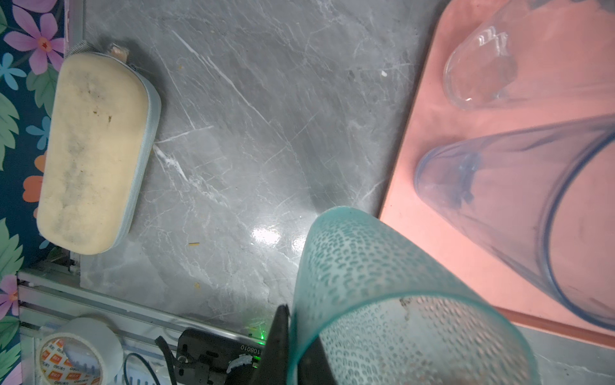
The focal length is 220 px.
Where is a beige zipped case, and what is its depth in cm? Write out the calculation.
Location: (96, 149)
Endpoints: (84, 254), (116, 49)
Size in pixels = sqrt((116 - 84)**2 + (254 - 49)**2) = 207 px
Physical size ~ 18.5 cm
Distance = focal length * physical size / size in pixels = 220 * 18.5 / 207 = 19.7 cm
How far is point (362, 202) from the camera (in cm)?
22.6
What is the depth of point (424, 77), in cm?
19.6
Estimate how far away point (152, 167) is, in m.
0.23
